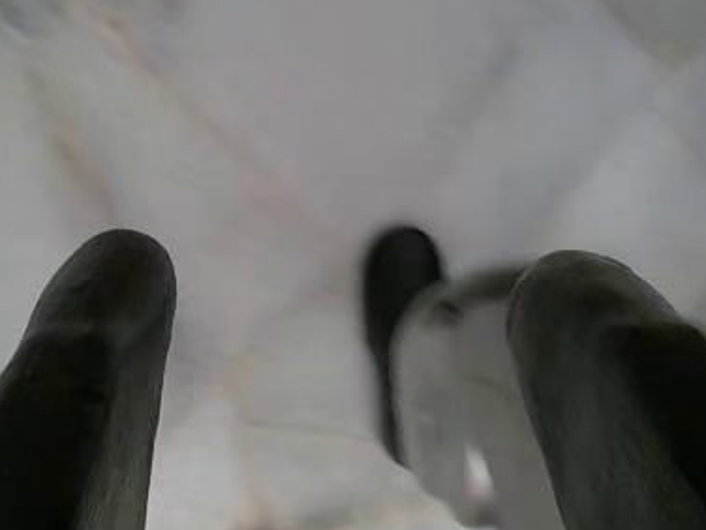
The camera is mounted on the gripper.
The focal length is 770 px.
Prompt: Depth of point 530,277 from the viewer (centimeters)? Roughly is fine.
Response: 11 cm

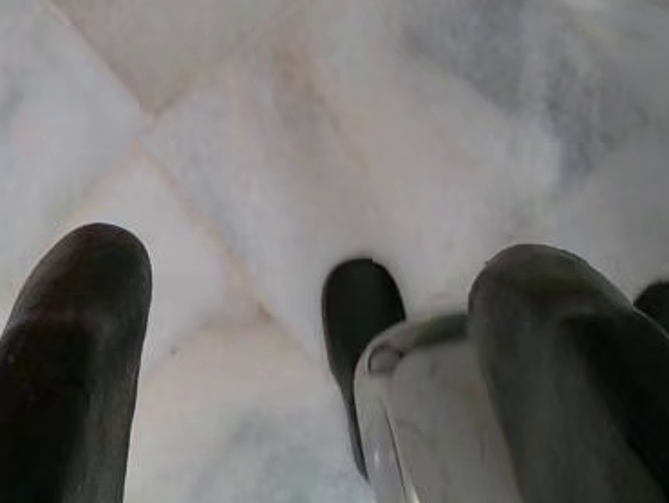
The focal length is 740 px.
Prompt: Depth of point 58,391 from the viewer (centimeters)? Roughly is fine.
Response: 6 cm

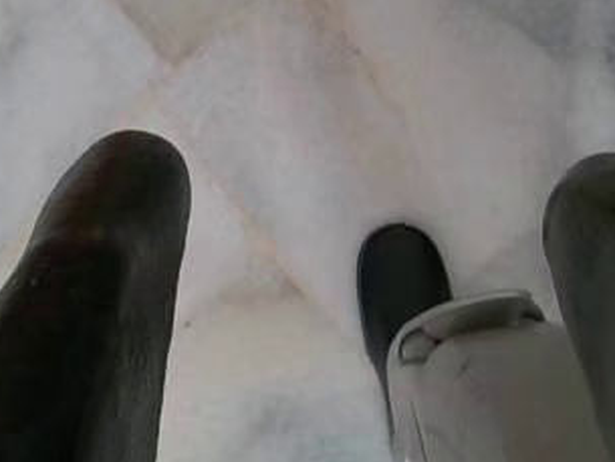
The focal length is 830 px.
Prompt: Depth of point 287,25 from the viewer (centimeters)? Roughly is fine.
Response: 64 cm

